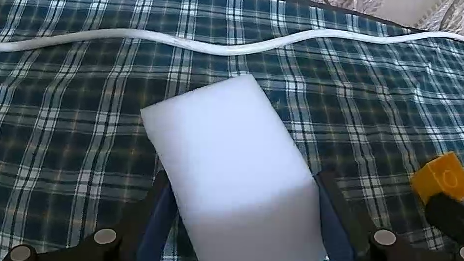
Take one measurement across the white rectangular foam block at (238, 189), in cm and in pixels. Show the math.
Actual span ≈ 5.1 cm
Edges: (179, 212), (306, 164)
Span in pixels = √((306 - 179)² + (212 - 164)²) = 136 px
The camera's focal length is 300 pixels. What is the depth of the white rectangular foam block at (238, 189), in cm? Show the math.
Distance = focal length × actual span / span in pixels = 300 × 5.1 / 136 = 11.2 cm
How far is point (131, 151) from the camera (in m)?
0.15
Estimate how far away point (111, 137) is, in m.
0.15
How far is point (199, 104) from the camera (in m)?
0.12
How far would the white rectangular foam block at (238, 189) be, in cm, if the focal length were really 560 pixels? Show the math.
Distance = focal length × actual span / span in pixels = 560 × 5.1 / 136 = 21.0 cm
